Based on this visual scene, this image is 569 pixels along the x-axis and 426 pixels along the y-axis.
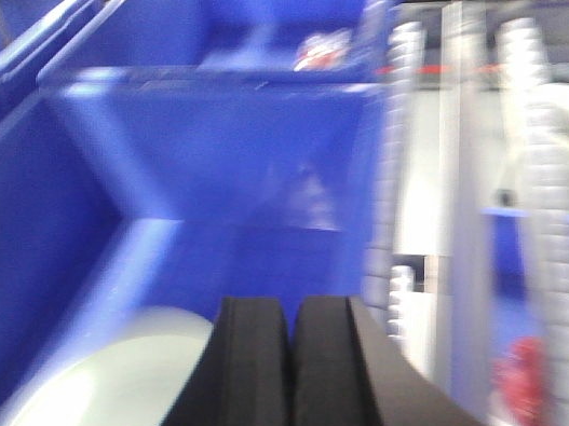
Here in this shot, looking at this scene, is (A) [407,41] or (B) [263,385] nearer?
(B) [263,385]

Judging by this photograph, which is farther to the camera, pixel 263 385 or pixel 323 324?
pixel 323 324

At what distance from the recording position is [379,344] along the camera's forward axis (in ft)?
0.326

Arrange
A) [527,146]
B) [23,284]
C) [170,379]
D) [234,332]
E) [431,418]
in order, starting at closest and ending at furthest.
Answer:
[431,418]
[234,332]
[170,379]
[23,284]
[527,146]

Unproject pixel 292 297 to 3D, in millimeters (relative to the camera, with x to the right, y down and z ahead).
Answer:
(7, 81, 522)

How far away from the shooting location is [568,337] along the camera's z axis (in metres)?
0.461

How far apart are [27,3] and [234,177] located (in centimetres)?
42.0

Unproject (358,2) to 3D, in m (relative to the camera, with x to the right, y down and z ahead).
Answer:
(0.120, -0.341, 0.856)

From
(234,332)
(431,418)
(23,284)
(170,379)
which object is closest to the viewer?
(431,418)

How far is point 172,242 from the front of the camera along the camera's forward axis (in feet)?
1.945

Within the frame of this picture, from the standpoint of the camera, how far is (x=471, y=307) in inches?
18.42

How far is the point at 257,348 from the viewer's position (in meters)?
0.096

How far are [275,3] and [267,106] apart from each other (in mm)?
478

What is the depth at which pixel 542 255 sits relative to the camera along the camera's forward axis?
52.7 centimetres

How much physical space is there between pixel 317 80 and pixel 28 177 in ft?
0.936

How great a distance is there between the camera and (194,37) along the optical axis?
2.839 ft

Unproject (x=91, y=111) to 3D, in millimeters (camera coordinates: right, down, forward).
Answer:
(-190, -100, 526)

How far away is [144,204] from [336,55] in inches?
15.29

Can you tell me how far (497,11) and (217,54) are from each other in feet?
1.508

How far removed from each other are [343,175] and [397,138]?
214 mm

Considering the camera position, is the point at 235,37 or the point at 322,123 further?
the point at 235,37

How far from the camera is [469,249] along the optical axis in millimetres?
514

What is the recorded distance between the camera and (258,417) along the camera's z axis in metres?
0.081
